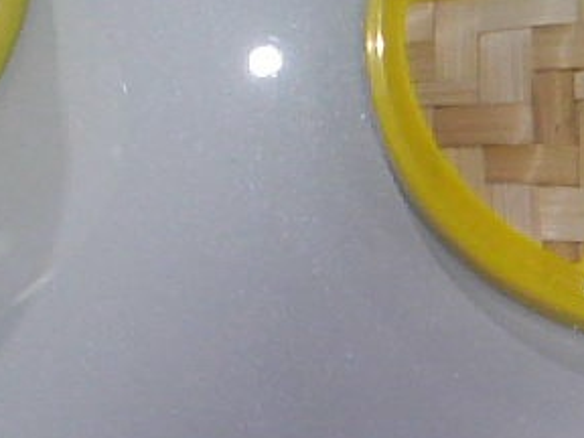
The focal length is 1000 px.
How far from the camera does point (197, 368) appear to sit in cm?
32.8

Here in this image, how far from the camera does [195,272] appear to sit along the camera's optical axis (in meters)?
0.34

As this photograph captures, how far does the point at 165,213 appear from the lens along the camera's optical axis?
0.35 m

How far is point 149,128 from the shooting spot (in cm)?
36.4

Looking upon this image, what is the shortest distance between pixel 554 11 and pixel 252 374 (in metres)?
0.15

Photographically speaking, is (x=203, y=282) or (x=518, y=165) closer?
(x=518, y=165)

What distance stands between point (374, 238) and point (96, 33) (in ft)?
0.44

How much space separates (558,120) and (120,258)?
153 millimetres

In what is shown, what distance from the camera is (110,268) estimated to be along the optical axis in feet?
1.14

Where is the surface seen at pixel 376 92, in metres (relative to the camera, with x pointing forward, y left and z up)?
(0.338, -0.028, 0.043)

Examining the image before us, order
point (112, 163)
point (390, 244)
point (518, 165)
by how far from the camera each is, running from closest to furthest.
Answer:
point (518, 165) → point (390, 244) → point (112, 163)

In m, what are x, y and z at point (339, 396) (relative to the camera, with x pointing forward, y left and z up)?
(0.317, -0.015, -0.057)

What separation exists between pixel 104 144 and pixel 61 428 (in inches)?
3.99

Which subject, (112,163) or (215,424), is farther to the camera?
(112,163)

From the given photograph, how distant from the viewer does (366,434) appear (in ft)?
1.02

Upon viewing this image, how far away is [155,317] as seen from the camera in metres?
0.34

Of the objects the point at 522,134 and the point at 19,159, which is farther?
the point at 19,159

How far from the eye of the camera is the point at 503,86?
320 mm

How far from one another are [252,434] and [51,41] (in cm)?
16.8

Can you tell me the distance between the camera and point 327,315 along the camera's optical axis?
1.076ft

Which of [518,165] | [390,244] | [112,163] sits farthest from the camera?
[112,163]

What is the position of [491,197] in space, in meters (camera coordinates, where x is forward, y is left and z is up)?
(0.312, -0.063, 0.007)

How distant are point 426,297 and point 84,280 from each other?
0.382 feet
